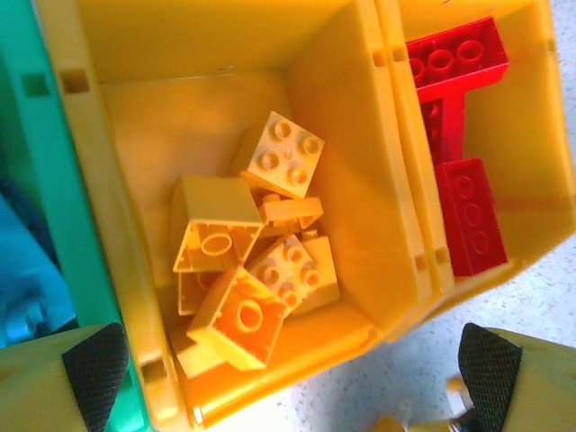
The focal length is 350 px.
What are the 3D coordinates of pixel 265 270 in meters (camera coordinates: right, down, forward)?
(-0.011, 0.027, 0.171)

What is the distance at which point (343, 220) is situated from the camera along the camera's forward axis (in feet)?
0.602

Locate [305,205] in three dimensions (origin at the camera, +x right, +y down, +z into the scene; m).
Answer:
(0.009, -0.005, 0.177)

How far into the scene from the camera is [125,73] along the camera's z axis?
157mm

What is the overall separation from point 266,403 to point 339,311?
7.2cm

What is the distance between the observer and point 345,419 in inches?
8.96

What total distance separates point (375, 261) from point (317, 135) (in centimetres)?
7.2

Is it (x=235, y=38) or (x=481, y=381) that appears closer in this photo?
(x=481, y=381)

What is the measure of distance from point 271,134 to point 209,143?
0.044m

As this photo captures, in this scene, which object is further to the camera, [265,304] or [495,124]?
[495,124]

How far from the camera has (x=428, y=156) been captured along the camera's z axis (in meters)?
0.151

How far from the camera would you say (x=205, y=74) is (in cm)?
18.4

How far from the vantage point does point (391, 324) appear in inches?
6.70

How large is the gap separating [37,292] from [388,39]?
171 mm

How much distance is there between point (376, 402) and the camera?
0.781 feet

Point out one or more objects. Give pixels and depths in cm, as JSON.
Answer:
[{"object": "green tray", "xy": [49, 180], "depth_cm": 9.7}]

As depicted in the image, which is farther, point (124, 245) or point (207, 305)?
point (207, 305)

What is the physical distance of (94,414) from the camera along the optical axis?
8.0 centimetres
